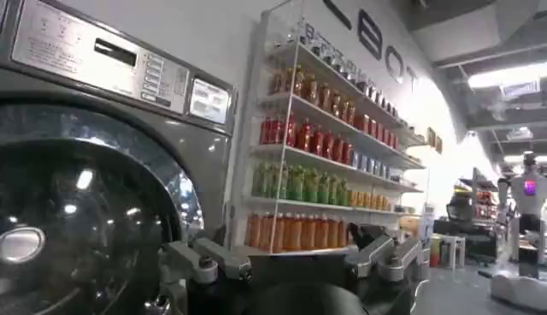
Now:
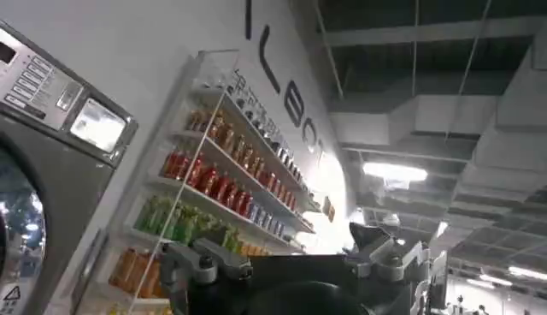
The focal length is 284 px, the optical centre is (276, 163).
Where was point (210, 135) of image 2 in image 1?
[296, 92]
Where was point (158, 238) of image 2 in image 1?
[275, 200]
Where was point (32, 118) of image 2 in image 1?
[163, 108]
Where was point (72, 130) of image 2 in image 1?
[191, 111]
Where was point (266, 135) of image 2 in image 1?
[349, 77]
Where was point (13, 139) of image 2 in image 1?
[156, 129]
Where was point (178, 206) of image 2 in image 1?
[284, 168]
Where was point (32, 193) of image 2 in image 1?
[182, 174]
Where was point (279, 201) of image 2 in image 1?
[378, 142]
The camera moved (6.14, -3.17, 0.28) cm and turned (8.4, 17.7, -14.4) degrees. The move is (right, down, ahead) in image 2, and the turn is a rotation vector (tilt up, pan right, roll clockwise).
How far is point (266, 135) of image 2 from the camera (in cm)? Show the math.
Match in image 1: (349, 77)
Lens distortion: small
Corrected for the turn = (349, 77) rotated by (-8.4, -17.7, 14.4) degrees = (272, 132)
Parallax in x = 272 - 266 = 6 px, too small to triangulate
Depth ≈ 244.5 cm
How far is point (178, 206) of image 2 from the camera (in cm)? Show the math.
Match in image 1: (284, 168)
Lens distortion: small
Corrected for the turn = (284, 168) rotated by (-8.4, -17.7, 14.4) degrees = (187, 201)
Parallax in x = 187 - 178 = 9 px, too small to triangulate
Depth ≈ 185.3 cm
